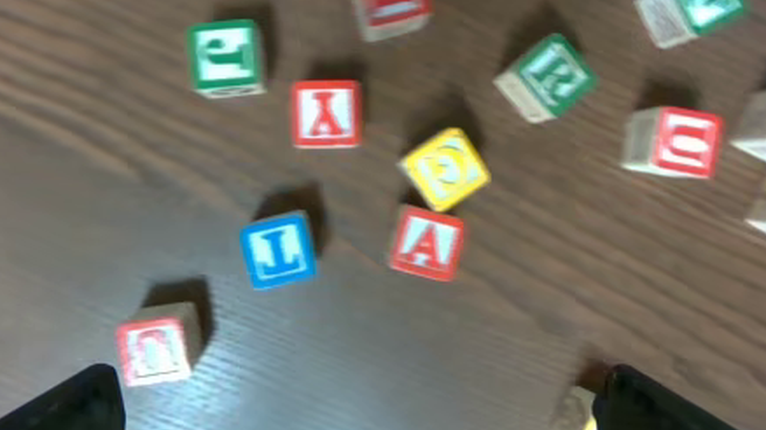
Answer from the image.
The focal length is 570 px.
If the picture were flipped upside down, would the plain yellow-faced cube near 443,165 be above the blue block near 278,256?
=> no
Does a band rising from the image's bottom edge touch the plain yellow-faced cube near 443,165 before it touches the blue block near 278,256?
=> no
Rotate the picture 90 degrees clockwise. Does the plain yellow-faced cube near 443,165 end up above or below the blue block near 278,256?
=> below
A tight bounding box around the blue block near 278,256 must grow to also include the plain yellow-faced cube near 443,165. Which side edge has to be pushed outward, the right or left one?
=> right
